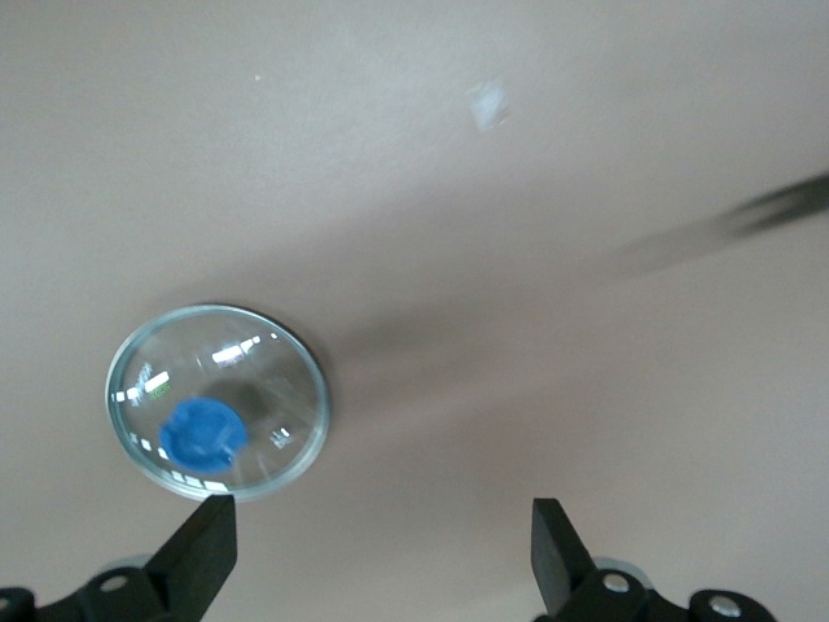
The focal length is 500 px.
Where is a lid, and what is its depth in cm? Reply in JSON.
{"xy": [220, 407], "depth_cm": 37.8}
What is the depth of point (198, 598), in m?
0.124
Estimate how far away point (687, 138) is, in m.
0.387
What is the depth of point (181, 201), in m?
0.368
